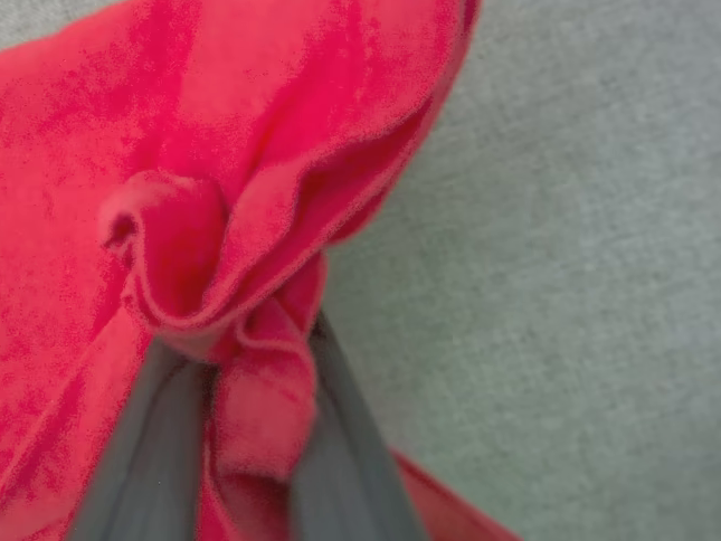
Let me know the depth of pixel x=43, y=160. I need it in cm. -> 10.6 centimeters.
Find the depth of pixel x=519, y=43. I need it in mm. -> 118 millimeters.
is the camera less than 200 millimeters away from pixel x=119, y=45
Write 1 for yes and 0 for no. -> 1
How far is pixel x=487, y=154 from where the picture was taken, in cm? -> 11.8 centimeters.
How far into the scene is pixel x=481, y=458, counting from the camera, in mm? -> 120 millimeters.
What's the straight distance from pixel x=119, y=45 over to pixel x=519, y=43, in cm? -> 8.3 centimeters.
